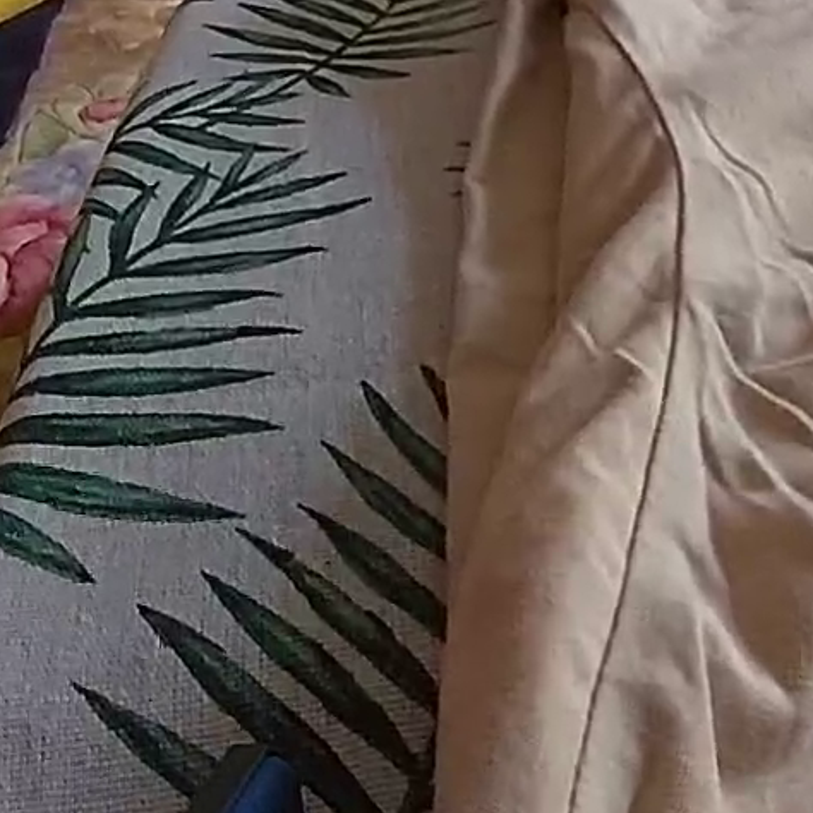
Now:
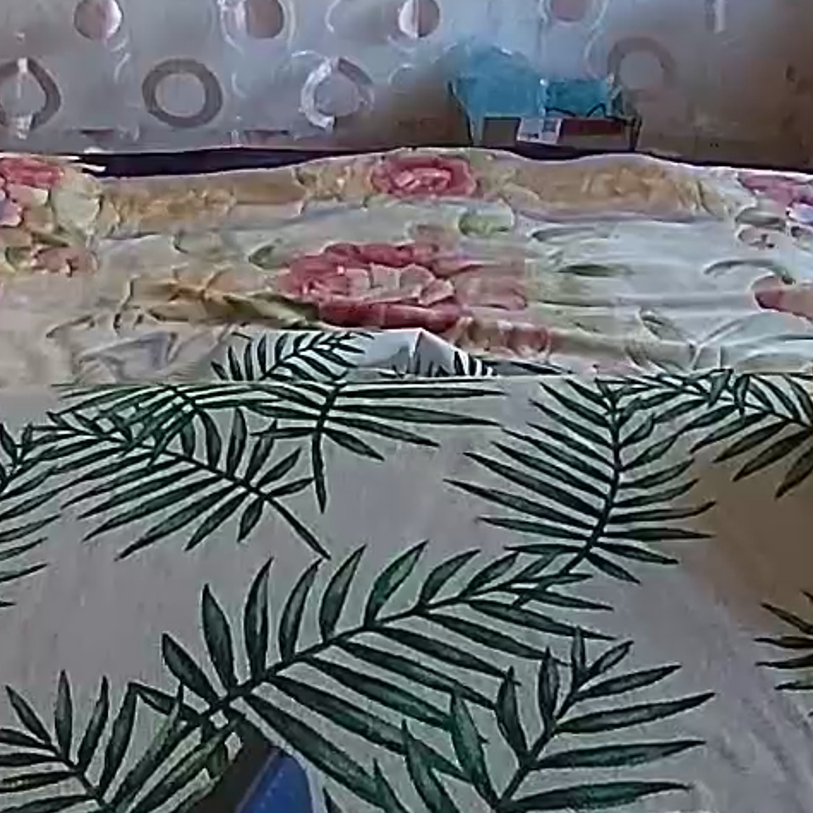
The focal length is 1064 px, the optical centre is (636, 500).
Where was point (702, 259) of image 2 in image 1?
out of view
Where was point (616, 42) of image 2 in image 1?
out of view
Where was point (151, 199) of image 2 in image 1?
out of view
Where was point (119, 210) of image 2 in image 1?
out of view
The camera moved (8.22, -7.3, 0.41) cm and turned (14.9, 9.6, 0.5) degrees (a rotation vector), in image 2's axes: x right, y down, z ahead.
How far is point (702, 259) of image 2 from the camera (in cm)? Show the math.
In image 1: out of view, so can't triangulate
Depth by eye: about 123.1 cm
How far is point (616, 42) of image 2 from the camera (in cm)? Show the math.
In image 1: out of view, so can't triangulate
Depth by eye: about 197.2 cm
